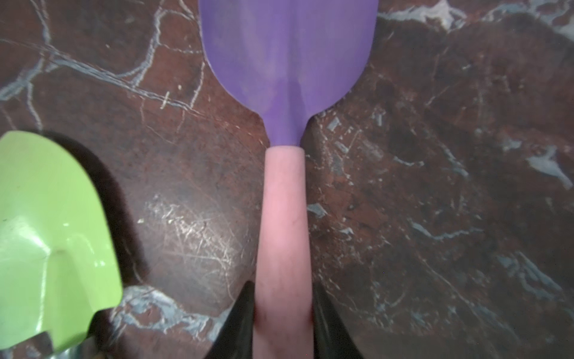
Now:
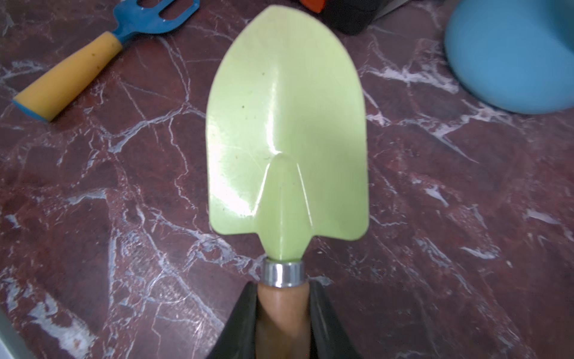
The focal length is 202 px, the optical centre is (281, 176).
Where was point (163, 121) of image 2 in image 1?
[16, 93]
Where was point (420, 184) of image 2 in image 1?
[519, 149]
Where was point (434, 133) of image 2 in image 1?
[565, 28]
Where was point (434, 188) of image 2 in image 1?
[547, 155]
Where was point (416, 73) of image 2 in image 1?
out of view
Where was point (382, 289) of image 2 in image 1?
[430, 343]
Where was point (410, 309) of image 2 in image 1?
out of view
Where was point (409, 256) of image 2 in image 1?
[482, 287]
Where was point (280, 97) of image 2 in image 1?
moved
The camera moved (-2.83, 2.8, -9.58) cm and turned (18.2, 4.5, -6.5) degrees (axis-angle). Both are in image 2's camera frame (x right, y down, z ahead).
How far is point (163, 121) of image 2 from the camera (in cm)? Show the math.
Same point in image 1: (16, 93)
Lens distortion: small
With the camera's turn undone = (16, 93) rotated by (-18.2, -4.5, 6.5) degrees = (7, 127)
Shift in x = 7 - 163 = -156 px
Pixels from centre = 7 - 281 = -274 px
Depth = (focal length · move right - pixels from centre · move ahead) / shift = (202 · (-2.83) - (-274) · (-9.58)) / (-156) = (-571.66 - 2624.92) / (-156) = -3196.58 / (-156) = 20.5 cm
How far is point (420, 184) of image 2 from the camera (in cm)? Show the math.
Same point in image 1: (519, 149)
Lens distortion: small
With the camera's turn undone = (519, 149) rotated by (-18.2, -4.5, 6.5) degrees = (488, 238)
Shift in x = 488 - 420 = 68 px
Pixels from centre = 488 - 281 = 207 px
Depth = (focal length · move right - pixels from centre · move ahead) / shift = (202 · (-2.83) - 207 · (-9.58)) / 68 = (-571.66 - (-1983.06)) / 68 = 1411.4 / 68 = 20.8 cm
